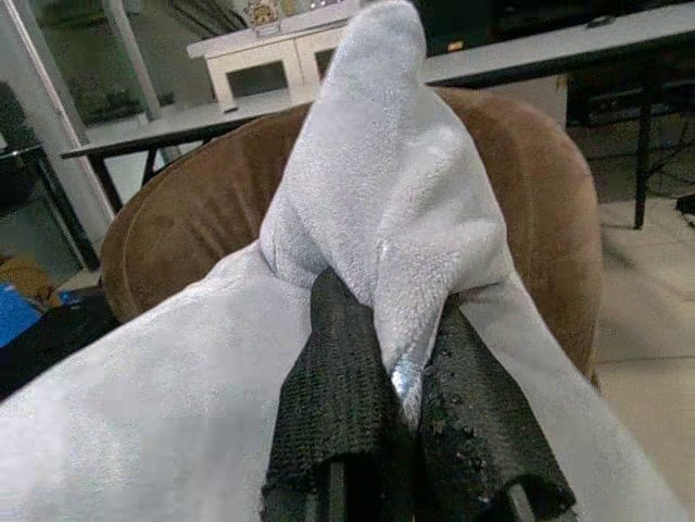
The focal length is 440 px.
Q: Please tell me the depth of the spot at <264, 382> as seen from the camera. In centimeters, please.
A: 9.5 cm
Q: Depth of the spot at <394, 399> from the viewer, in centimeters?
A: 6.3 cm
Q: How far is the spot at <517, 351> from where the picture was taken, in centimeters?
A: 9.0 cm
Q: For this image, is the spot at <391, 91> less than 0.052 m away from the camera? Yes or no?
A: no
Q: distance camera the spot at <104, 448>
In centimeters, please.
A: 8.5 cm
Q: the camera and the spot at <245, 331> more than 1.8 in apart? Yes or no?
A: yes
